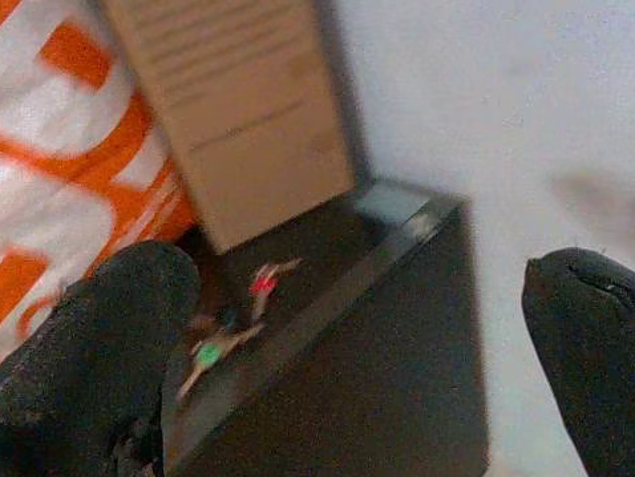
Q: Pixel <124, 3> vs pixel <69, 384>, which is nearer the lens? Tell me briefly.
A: Pixel <69, 384>.
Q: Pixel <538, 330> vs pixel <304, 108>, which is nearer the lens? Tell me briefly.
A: Pixel <538, 330>.
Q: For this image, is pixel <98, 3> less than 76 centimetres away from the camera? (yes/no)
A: Yes
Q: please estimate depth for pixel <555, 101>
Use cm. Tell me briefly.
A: About 45.5 centimetres from the camera.
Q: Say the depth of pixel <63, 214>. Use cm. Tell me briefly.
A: I'd say 47.5 centimetres.
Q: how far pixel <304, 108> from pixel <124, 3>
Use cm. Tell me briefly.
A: Close to 19.2 centimetres.
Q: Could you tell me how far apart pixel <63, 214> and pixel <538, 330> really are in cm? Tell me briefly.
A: Looks like 46.3 centimetres.
